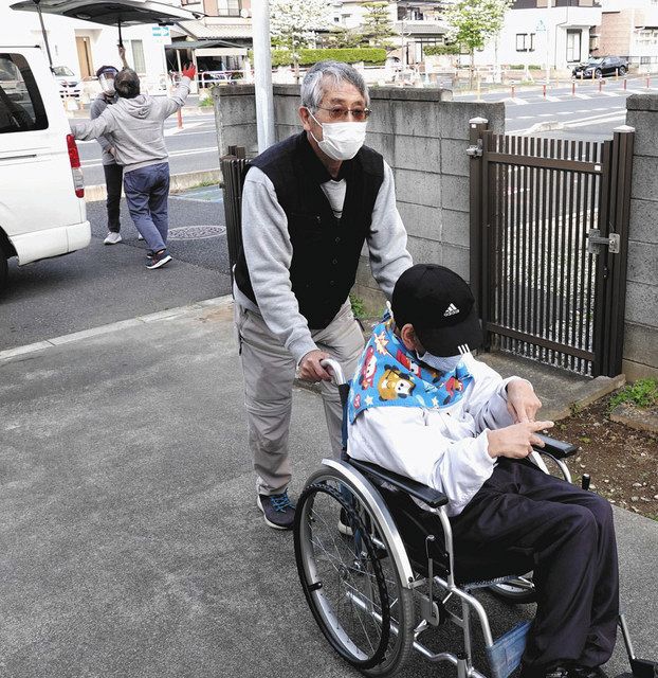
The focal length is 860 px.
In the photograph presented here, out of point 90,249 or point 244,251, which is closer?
point 244,251

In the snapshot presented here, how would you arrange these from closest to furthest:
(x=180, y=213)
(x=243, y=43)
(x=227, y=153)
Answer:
1. (x=227, y=153)
2. (x=180, y=213)
3. (x=243, y=43)

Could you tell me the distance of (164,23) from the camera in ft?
37.0

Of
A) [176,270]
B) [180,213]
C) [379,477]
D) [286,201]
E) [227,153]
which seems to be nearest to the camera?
[379,477]

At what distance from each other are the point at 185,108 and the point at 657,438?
29.8 metres

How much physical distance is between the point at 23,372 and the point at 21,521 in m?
2.14

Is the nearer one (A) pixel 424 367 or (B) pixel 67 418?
(A) pixel 424 367

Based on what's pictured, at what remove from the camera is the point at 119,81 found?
816 cm

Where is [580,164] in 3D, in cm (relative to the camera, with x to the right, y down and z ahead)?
(139, -96, 473)

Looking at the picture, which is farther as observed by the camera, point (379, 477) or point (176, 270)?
point (176, 270)

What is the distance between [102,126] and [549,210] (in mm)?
4930

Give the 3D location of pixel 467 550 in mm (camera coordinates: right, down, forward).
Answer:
(396, 606, 2459)

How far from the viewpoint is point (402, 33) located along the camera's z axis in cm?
5678

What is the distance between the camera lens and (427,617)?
101 inches

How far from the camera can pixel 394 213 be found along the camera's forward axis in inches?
133

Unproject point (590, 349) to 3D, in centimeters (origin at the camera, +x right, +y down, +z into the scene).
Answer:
(154, 6, 504)

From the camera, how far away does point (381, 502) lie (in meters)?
2.56

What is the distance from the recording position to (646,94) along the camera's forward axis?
4.50 meters

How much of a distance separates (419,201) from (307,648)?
366 centimetres

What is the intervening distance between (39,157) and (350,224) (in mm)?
4964

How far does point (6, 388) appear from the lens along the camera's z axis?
5.63m

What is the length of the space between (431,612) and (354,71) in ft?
6.05

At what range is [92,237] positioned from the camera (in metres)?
9.98
